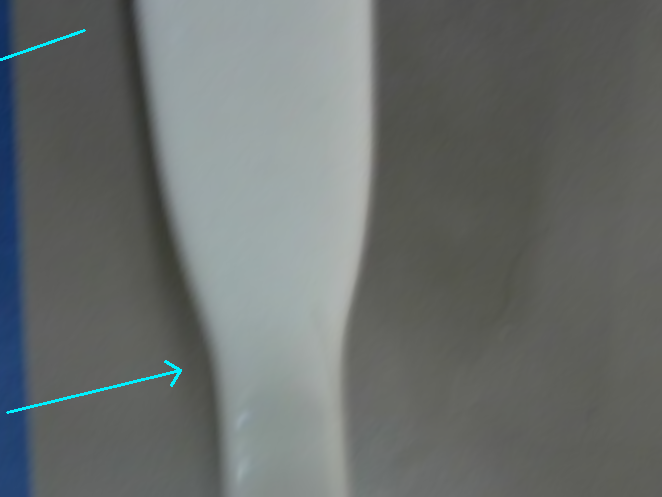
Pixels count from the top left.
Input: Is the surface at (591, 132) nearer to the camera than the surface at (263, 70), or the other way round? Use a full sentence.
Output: In this photo, of the surface at (263, 70) and the surface at (591, 132), the one closer to the camera is the surface at (263, 70).
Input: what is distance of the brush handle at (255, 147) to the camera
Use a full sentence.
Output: The distance from the camera to the brush handle at (255, 147) is 6.6in.
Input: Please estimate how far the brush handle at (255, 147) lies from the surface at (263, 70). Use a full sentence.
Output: The distance of the brush handle at (255, 147) from the surface at (263, 70) is about 0.7in.
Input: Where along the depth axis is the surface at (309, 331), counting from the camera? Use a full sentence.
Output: In this image, the depth of the surface at (309, 331) is roughly 7.1in.
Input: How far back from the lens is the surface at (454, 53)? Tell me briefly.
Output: Measured from the camera, the surface at (454, 53) is 7.0in away.
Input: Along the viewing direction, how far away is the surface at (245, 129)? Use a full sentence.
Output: From where the picture was taken, the surface at (245, 129) is about 6.5in away.
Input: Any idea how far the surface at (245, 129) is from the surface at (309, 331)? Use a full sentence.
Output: Measured in 3D, the distance from the surface at (245, 129) to the surface at (309, 331) is 2.0in.
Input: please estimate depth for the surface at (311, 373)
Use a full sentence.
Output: The photo places the surface at (311, 373) at a depth of 7.3in.
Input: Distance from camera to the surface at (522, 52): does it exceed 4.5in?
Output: yes
